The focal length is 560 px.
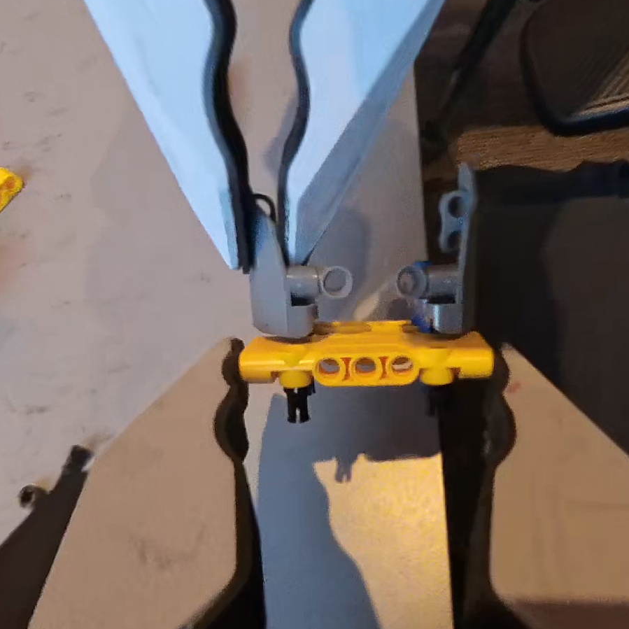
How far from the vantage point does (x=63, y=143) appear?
0.254 meters

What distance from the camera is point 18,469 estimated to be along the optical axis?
19.2 centimetres

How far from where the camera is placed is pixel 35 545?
0.256 ft

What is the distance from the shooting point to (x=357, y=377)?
0.124 meters

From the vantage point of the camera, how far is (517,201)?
0.298 meters

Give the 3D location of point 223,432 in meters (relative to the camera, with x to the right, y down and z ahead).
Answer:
(-0.015, 0.022, 0.101)

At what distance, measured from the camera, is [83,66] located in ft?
0.890

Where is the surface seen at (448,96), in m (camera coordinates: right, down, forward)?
(0.236, -0.352, 1.004)

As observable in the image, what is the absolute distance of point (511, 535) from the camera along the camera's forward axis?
73 mm

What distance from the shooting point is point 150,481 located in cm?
8.8

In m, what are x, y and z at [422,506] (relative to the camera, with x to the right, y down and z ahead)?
(0.032, 0.057, 0.153)

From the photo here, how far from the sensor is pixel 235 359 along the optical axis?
0.409ft
